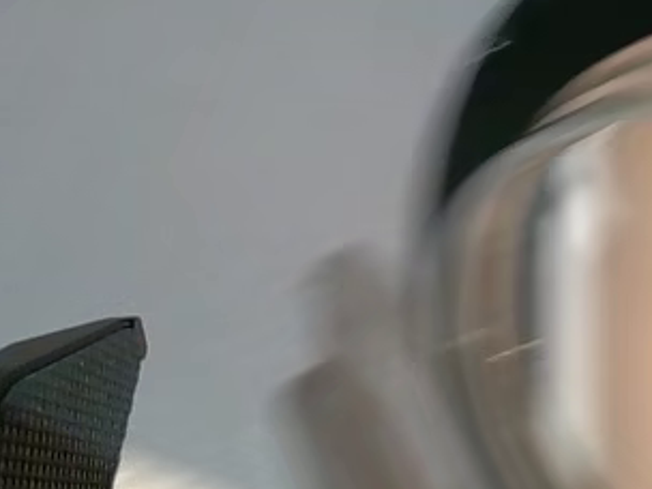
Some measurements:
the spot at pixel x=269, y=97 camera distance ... 94.5 cm
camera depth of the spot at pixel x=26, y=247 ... 76.0 cm
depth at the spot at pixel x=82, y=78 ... 87.6 cm
